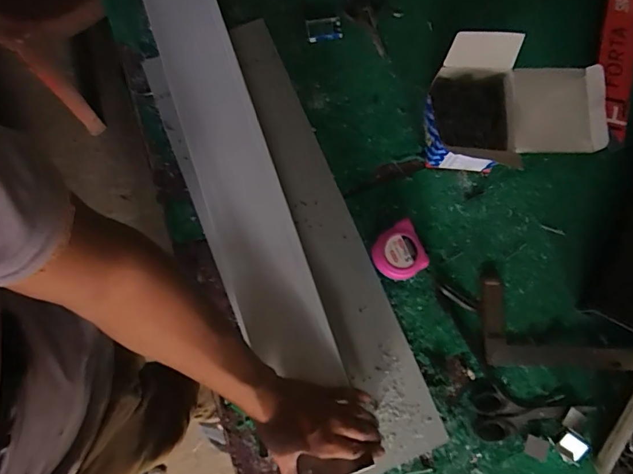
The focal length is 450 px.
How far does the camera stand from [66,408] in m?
0.387

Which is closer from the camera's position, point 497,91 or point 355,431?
point 355,431

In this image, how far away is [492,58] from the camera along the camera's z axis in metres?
0.559

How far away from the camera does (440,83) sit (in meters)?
0.624

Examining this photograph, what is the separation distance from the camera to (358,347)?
61.3 cm

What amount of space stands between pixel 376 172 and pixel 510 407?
14.15 inches

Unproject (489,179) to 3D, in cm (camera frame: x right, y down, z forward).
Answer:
(25.1, -8.5, 64.1)

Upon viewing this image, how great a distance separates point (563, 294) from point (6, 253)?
62.4 centimetres

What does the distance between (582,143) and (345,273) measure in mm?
341

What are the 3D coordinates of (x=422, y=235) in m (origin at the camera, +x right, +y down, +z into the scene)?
(0.150, -0.004, 0.630)

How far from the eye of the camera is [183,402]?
0.886 m

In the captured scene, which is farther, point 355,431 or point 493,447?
point 493,447

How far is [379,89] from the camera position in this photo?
660mm

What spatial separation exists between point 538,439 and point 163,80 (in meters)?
0.715

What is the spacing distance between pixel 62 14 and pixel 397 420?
1091 mm

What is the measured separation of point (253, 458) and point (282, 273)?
0.239m

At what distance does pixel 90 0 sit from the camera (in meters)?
0.935

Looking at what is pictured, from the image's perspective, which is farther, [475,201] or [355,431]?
[475,201]

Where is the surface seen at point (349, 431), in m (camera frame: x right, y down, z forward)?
(0.038, 0.219, 0.523)

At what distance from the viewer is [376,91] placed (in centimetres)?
66.0

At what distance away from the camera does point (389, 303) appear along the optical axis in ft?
2.005
